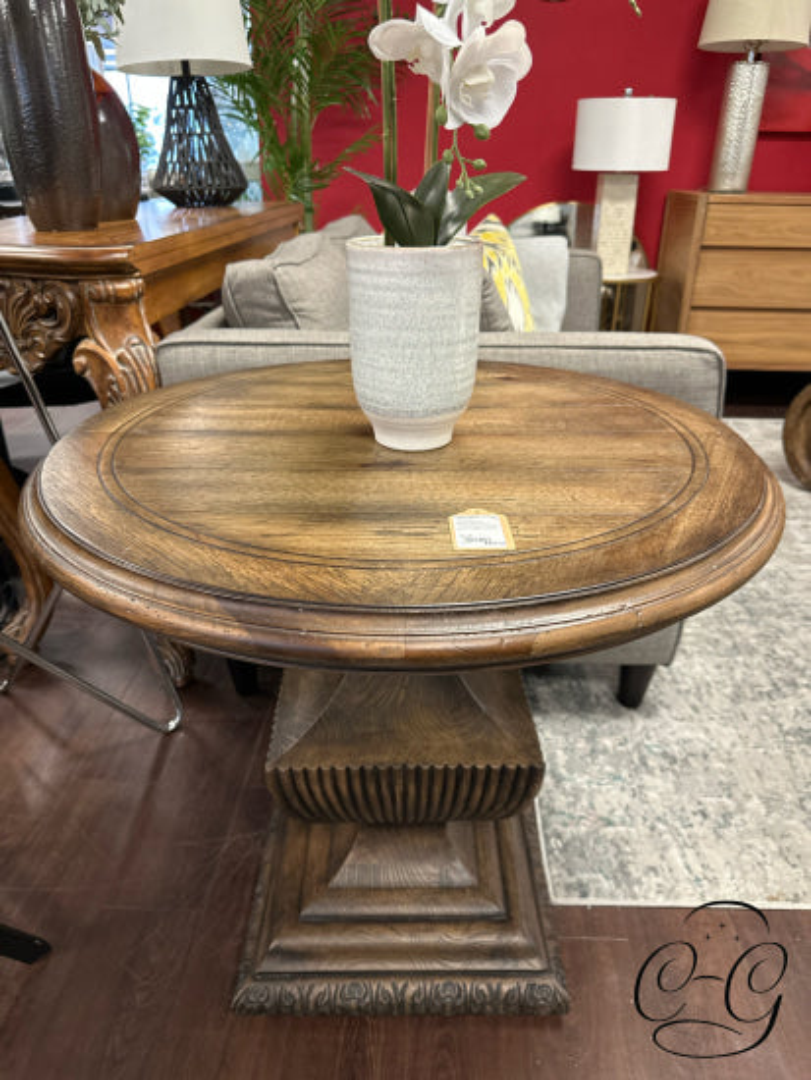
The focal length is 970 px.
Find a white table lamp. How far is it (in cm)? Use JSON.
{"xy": [621, 163], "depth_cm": 330.9}
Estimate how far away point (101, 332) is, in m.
1.726
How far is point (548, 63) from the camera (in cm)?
372.8
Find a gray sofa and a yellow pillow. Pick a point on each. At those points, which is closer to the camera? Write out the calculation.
Gray sofa: pixel (535, 348), depth ≈ 170.6 cm
Yellow pillow: pixel (505, 270), depth ≈ 233.5 cm
Compare the depths: 170.6 < 233.5
Closer: gray sofa
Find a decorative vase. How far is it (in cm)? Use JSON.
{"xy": [413, 336], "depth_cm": 120.5}
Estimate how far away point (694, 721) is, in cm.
192.3
